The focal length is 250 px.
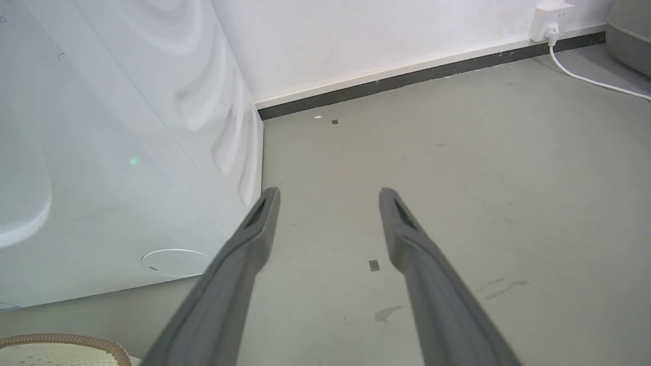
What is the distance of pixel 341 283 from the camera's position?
0.446 metres

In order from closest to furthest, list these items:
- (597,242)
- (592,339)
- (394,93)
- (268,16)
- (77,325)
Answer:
(592,339)
(597,242)
(77,325)
(268,16)
(394,93)

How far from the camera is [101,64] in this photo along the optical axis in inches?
8.20

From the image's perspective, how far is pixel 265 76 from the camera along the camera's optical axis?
0.721m

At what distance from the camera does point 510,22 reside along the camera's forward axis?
2.331ft

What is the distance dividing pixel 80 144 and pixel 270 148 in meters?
0.511

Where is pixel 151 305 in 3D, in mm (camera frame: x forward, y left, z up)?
(476, 332, -242)

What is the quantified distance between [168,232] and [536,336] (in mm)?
545

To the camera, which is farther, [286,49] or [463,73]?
[463,73]

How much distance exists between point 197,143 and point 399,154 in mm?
459

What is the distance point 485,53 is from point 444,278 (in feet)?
3.050

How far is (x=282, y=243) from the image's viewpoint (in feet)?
1.703

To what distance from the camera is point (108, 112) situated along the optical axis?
0.211 m

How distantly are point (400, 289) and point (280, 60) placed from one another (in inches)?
25.05

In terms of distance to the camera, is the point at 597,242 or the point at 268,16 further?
the point at 268,16

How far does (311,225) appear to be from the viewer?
1.753 ft

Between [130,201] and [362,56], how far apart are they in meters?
0.661

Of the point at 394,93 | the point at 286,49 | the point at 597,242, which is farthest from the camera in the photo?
the point at 394,93

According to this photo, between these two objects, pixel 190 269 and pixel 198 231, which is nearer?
pixel 198 231

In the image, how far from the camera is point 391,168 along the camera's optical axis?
60.0 cm

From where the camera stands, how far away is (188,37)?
39.8 centimetres

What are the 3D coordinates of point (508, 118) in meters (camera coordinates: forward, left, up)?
(0.632, -0.478, 0.160)

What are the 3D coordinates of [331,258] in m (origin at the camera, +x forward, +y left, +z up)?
(0.479, -0.017, -0.149)
